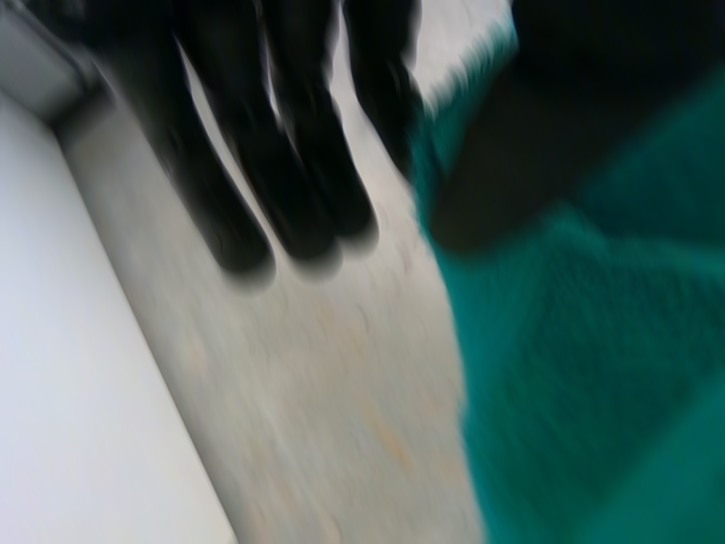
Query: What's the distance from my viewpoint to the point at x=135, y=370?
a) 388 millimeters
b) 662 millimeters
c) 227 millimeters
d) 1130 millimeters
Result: b) 662 millimeters
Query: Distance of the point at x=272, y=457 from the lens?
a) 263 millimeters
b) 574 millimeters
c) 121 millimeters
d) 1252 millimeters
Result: b) 574 millimeters
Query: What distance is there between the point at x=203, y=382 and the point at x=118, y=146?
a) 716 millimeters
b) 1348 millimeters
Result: a) 716 millimeters
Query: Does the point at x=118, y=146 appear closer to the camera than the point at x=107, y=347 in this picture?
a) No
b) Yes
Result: a) No
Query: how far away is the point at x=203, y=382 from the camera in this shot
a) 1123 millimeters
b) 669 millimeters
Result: b) 669 millimeters
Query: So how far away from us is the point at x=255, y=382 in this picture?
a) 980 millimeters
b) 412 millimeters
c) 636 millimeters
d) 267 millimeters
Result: c) 636 millimeters
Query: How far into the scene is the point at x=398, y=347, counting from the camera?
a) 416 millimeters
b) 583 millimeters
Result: b) 583 millimeters
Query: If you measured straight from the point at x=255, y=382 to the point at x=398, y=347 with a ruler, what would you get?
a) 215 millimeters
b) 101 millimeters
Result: a) 215 millimeters
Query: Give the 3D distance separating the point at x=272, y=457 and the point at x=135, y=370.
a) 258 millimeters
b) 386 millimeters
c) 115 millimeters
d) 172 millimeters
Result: a) 258 millimeters
